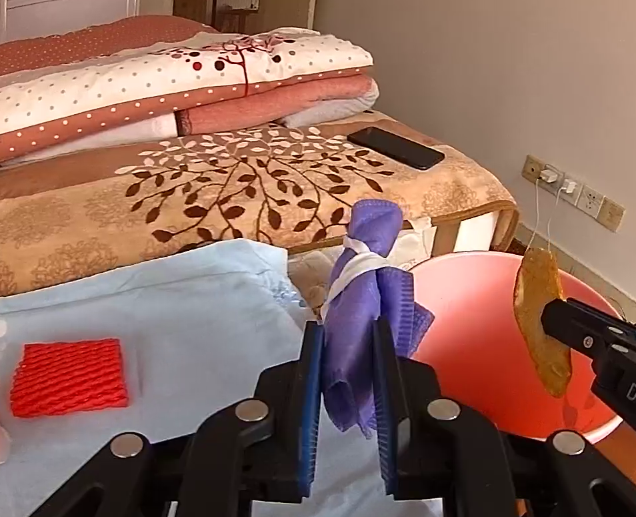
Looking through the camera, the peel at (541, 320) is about 19cm away.
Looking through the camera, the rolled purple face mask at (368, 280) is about 13cm away.
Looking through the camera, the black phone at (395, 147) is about 64cm away.
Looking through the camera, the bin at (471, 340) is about 42cm away.
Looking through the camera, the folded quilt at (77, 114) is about 49cm away.
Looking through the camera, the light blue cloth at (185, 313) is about 33cm away.
